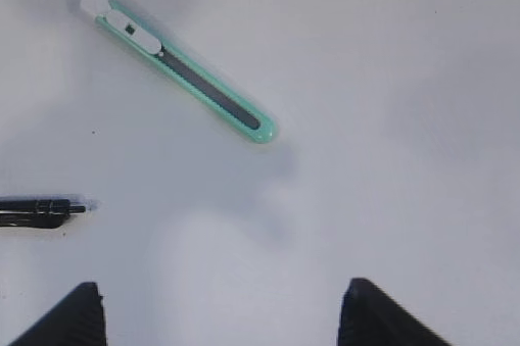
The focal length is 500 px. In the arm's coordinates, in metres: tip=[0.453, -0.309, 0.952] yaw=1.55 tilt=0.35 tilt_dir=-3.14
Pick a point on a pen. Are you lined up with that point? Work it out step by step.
Pen: at (31, 213)
Where the gripper would land: (216, 213)
Error right in the image ≈ -0.100 m
Error up in the image ≈ 0.002 m
Image right, in the arm's axes = (cos(yaw), sin(yaw)) = (cos(1.55), sin(1.55)) = (0.021, 1.000)
Image up, in the arm's axes = (-sin(yaw), cos(yaw)) = (-1.000, 0.021)
Move = error right × image right + error up × image up = -0.100 × (0.021, 1.000) + 0.002 × (-1.000, 0.021) = (-0.004, -0.100) m
New position = tip + move = (0.453, -0.309) + (-0.004, -0.100) = (0.449, -0.409) m
Distance to move = √((-0.004)² + (-0.100)²) = 0.100 m
Lined up (within 0.02 m)? 0.100 ≥ 0.02, so no
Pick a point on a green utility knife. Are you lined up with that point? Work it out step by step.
Green utility knife: at (103, 9)
Where the gripper would land: (216, 213)
Error right in the image ≈ -0.060 m
Error up in the image ≈ 0.112 m
Image right, in the arm's axes = (cos(yaw), sin(yaw)) = (cos(1.55), sin(1.55)) = (0.021, 1.000)
Image up, in the arm's axes = (-sin(yaw), cos(yaw)) = (-1.000, 0.021)
Move = error right × image right + error up × image up = -0.060 × (0.021, 1.000) + 0.112 × (-1.000, 0.021) = (-0.113, -0.058) m
New position = tip + move = (0.453, -0.309) + (-0.113, -0.058) = (0.340, -0.367) m
Distance to move = √((-0.113)² + (-0.058)²) = 0.127 m
Lined up (within 0.02 m)? 0.127 ≥ 0.02, so no
